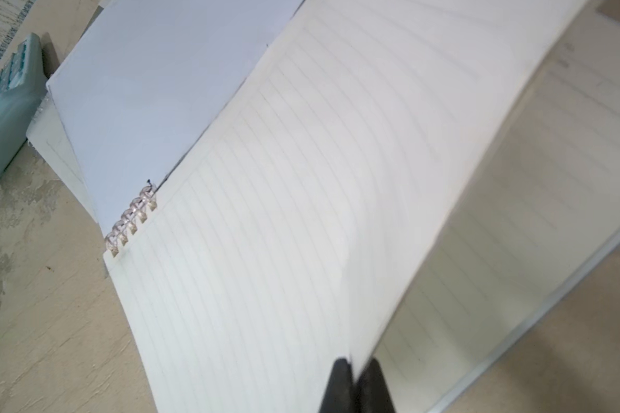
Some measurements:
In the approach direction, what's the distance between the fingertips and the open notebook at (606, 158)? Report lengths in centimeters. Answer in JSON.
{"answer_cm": 5.4}

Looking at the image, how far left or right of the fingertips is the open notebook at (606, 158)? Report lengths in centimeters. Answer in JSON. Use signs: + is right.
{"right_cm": 8.9}

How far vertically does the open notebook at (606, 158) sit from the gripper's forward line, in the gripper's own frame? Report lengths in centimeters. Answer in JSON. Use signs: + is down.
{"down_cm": -4.1}

